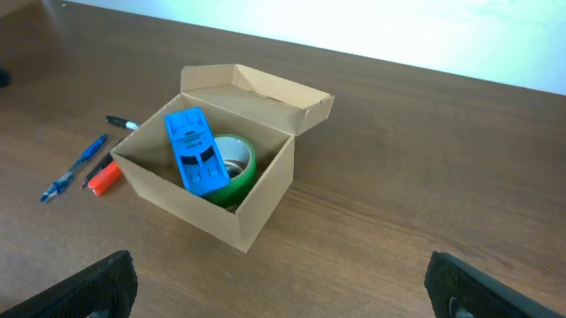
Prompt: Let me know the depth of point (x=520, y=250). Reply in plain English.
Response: 39.9cm or so.

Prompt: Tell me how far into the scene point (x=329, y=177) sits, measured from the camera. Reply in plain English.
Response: Depth: 47.7cm.

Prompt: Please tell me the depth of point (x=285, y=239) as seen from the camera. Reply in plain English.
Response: The camera is 41.2cm from point (x=285, y=239).

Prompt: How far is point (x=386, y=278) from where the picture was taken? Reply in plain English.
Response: Looks like 37.8cm.

